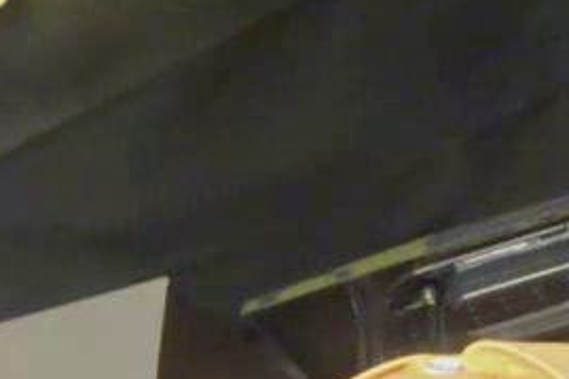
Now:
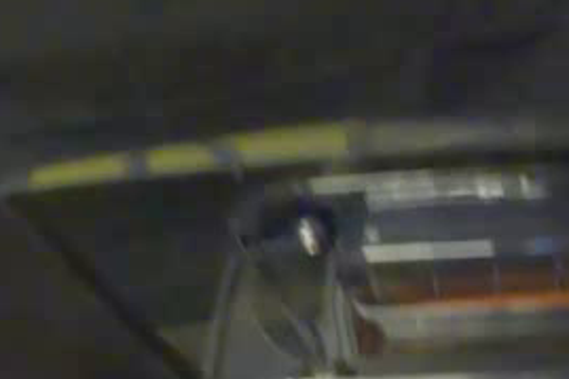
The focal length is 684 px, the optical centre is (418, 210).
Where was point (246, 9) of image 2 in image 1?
[314, 139]
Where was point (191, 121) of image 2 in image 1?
[293, 244]
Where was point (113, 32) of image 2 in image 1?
[211, 179]
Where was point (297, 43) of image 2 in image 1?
[360, 155]
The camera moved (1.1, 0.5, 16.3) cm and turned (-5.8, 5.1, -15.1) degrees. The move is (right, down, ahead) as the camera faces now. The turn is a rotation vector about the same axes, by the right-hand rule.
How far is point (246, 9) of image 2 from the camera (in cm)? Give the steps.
In image 1: (314, 139)
Lens distortion: too large to triangulate
Depth ~ 61.8 cm
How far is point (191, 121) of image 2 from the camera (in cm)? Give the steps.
In image 1: (293, 244)
Lens distortion: too large to triangulate
Depth ~ 78.2 cm
